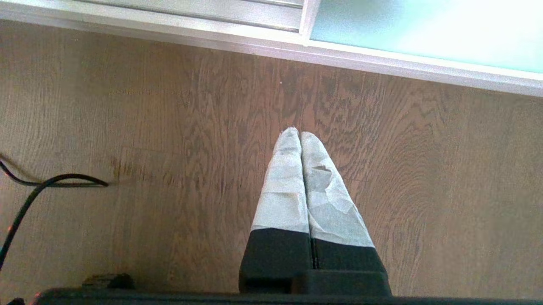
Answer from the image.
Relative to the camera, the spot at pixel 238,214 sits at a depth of 0.575 meters.
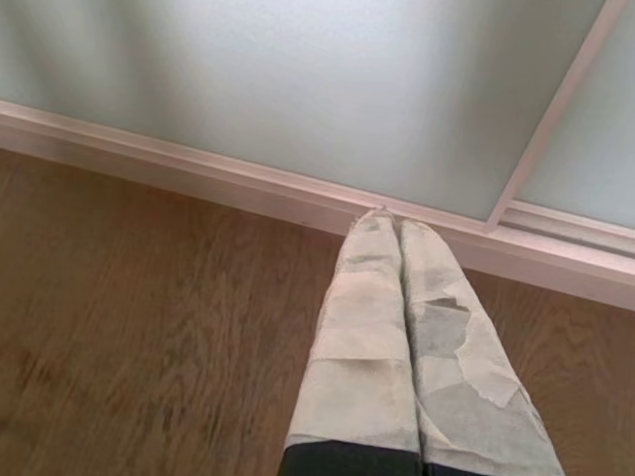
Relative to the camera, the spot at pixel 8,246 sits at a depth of 0.783 meters.
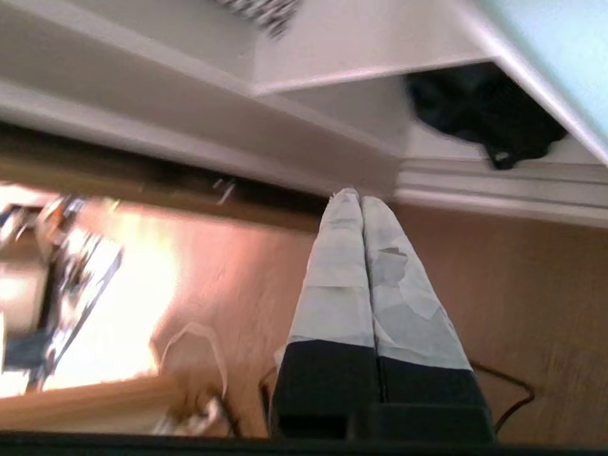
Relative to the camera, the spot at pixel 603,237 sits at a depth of 0.720 meters.
